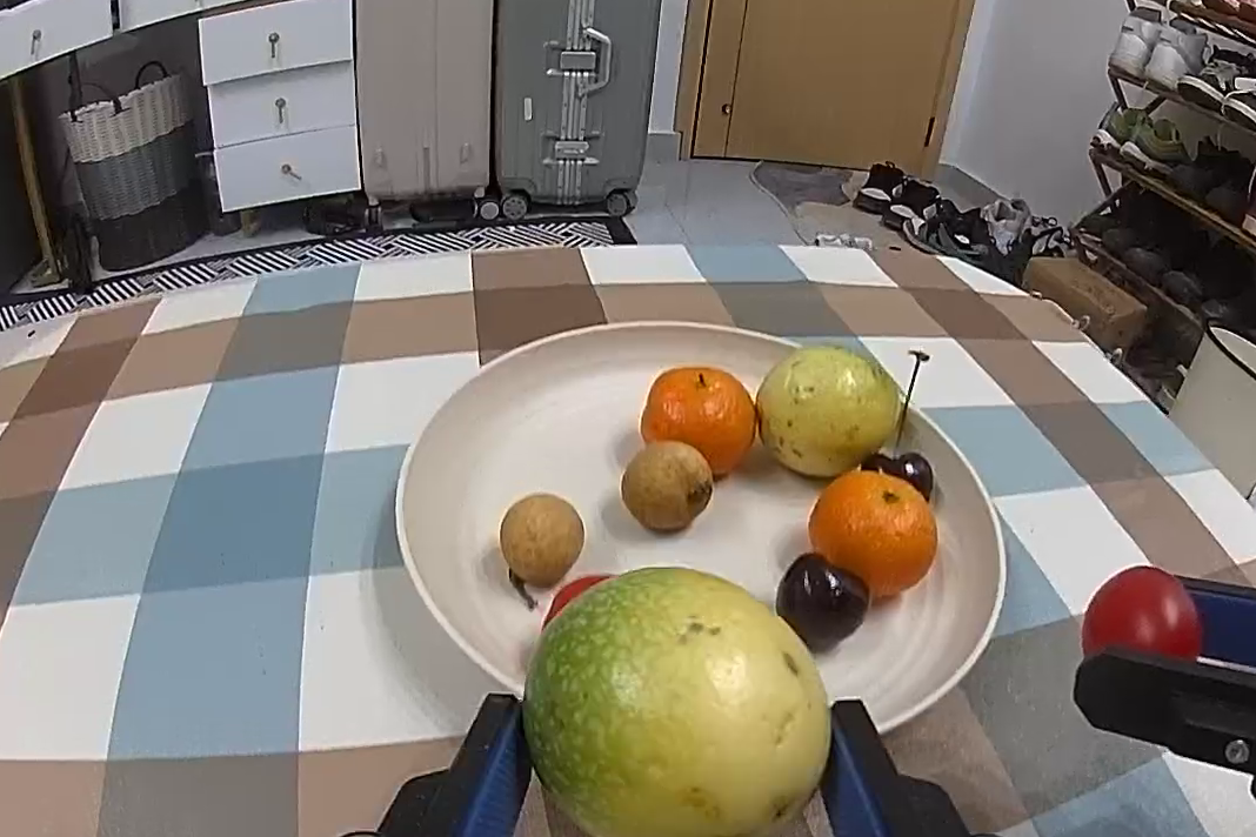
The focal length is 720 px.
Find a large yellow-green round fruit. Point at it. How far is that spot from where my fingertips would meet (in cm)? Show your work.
Where the fingertips would meet: at (672, 714), depth ≈ 13.1 cm
Large yellow-green round fruit: at (827, 401), depth ≈ 27.3 cm
Ahead = object depth - fingertip depth = 27.3 - 13.1 = 14.2 cm
Right of the fingertips ≈ 6.0 cm
Down from the fingertips ≈ -8.3 cm
Distance = √(ahead² + right² + down²) = √(14.2² + 6.0² + (-8.3)²) = 17.5 cm
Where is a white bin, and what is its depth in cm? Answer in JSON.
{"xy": [1238, 401], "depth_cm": 100.9}
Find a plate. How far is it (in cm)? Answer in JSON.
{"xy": [553, 416], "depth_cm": 30.7}
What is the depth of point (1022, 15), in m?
1.82
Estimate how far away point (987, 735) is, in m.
0.23
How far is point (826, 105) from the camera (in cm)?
219.4
